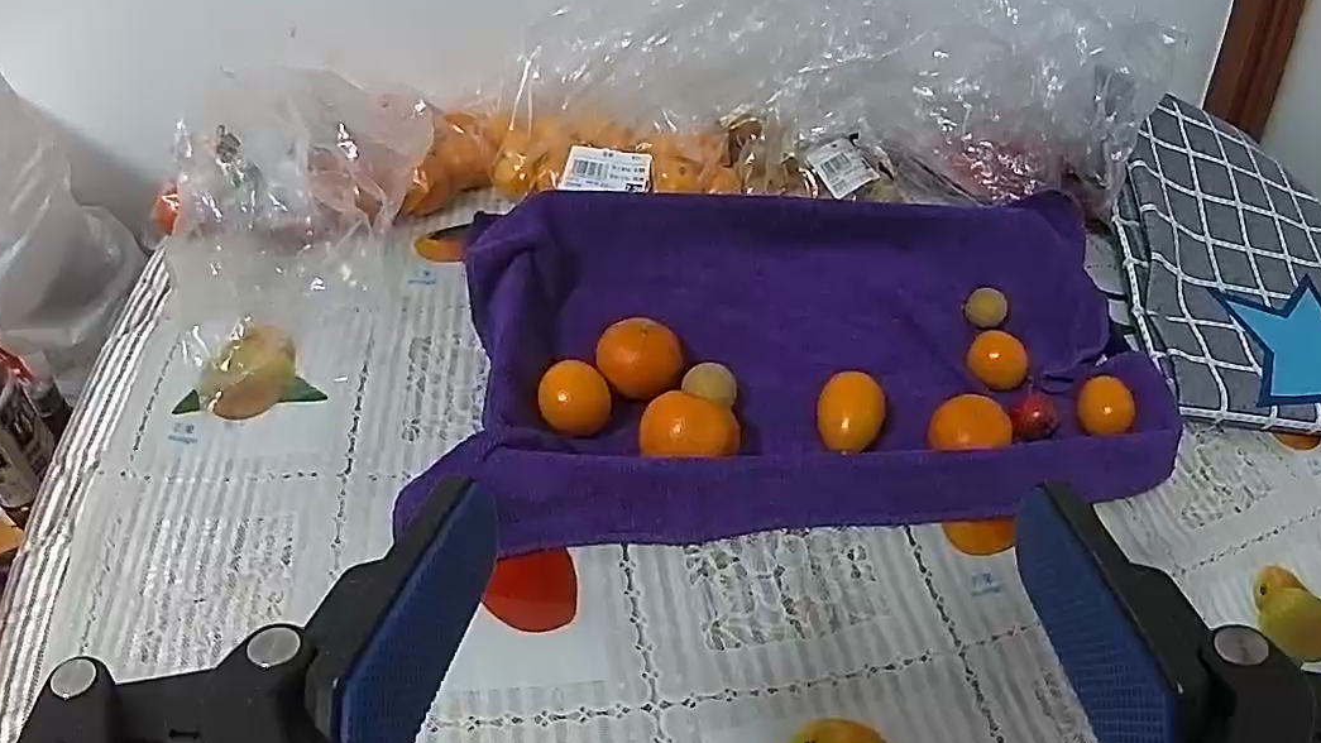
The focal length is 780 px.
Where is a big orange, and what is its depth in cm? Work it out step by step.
Pixel: (640, 358)
Endpoints: (596, 358), (683, 358)
Span in the image = 683 - 596 = 87 px
True span: about 4.1 cm
Distance = focal length * true span / span in the image = 780 * 4.1 / 87 = 36.8 cm
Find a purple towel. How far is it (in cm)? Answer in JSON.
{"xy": [794, 295], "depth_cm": 45.5}
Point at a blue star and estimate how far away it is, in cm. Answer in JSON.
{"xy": [1307, 358], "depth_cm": 43.0}
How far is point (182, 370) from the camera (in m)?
0.337
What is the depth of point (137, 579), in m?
0.239
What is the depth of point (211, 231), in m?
0.349
